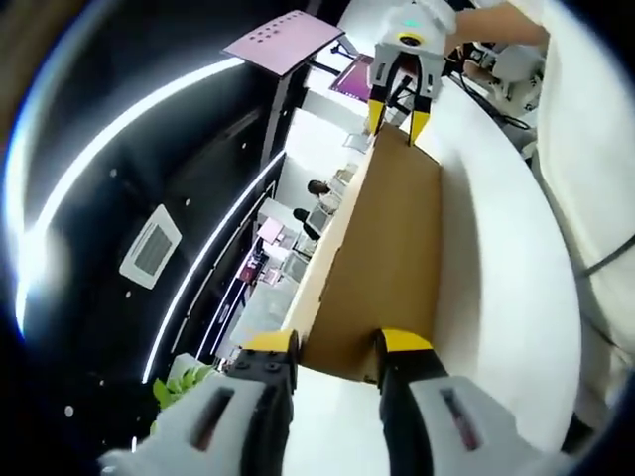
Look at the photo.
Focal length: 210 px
Pick the nearer of point column 157, row 271 and point column 184, row 107. -> point column 184, row 107
Depth to point column 449, row 322, please. [m] -> 0.142 m
Looking at this photo, would you say point column 387, row 95 is nearer to the camera than point column 187, row 264? True or false? -> true
how far away is point column 445, row 236 from the camera in this shot
[m] -> 0.202 m
In three-dimensional space, how far apart are point column 486, row 152 and point column 445, row 236 in m? -> 0.116 m
How far back from the lens is point column 486, row 152 in m? -> 0.179 m
